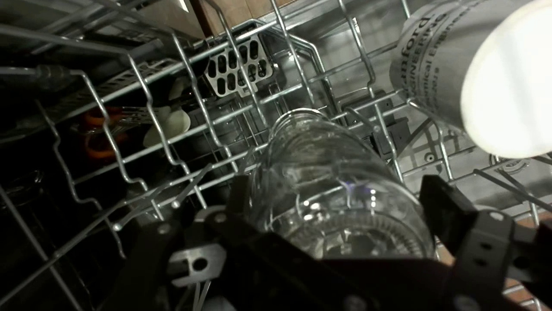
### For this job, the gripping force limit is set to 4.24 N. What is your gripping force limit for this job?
4.24 N

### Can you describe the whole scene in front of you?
I'm looking down into what appears to be a dishwasher, with a wire rack running across the view. A clear, ridged vessel is between my gripper's fingers, and a pale cylindrical item with dark printed text is at the upper right. Below the rack on the left, I can see something with orange handles in the shadows.

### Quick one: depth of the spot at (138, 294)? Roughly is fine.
79 mm

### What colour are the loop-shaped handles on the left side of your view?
The loop-shaped handles are orange.

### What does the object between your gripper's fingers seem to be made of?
It seems to be made of clear glass or a similar transparent material.

